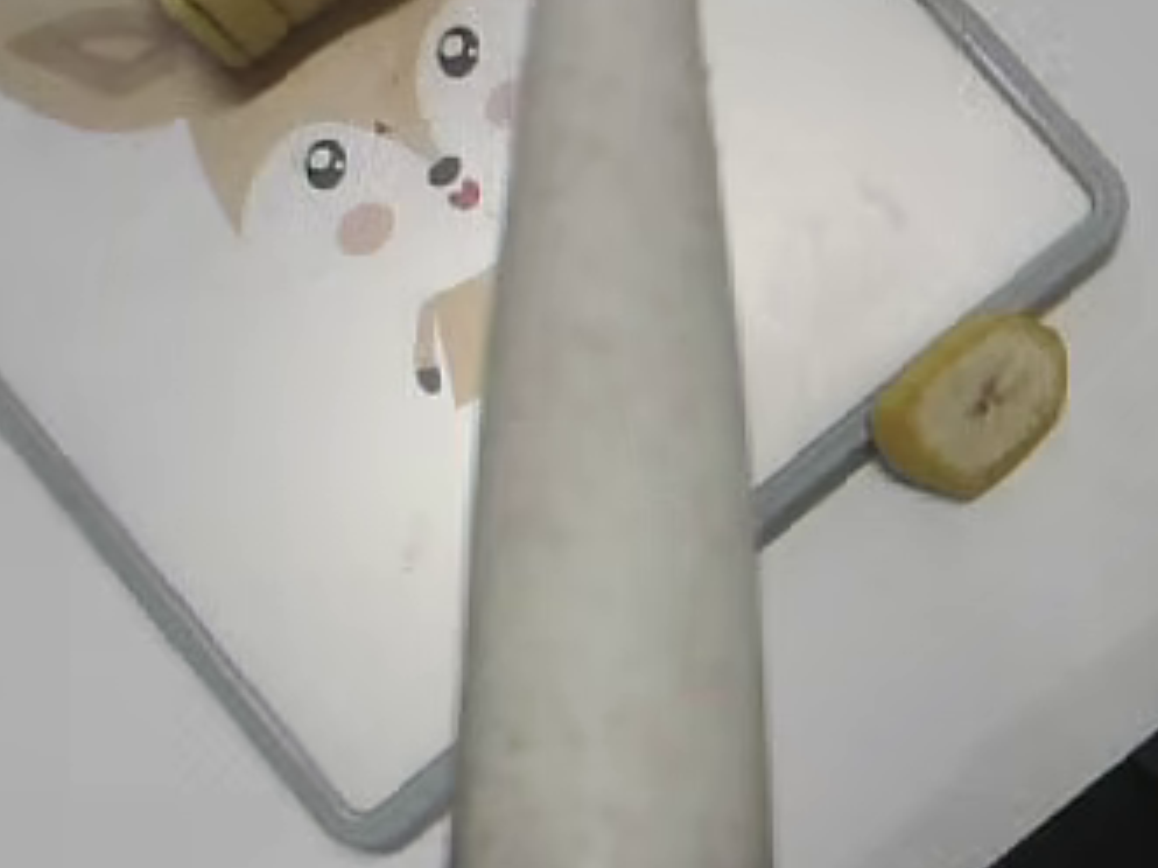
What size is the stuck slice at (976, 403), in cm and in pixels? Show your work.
Actual span ~ 4.3 cm
Opposite edges: (904, 476), (1050, 330)
Span in pixels = sqrt((1050 - 904)**2 + (476 - 330)**2) = 206 px
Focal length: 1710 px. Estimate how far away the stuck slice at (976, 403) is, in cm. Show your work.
Distance from the camera = focal length * actual span / span in pixels = 1710 * 4.3 / 206 = 35.7 cm
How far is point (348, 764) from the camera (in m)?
0.38
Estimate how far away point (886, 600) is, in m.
0.38
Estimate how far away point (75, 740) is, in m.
0.39
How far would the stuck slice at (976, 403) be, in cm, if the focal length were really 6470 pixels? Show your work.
Distance from the camera = focal length * actual span / span in pixels = 6470 * 4.3 / 206 = 135.1 cm
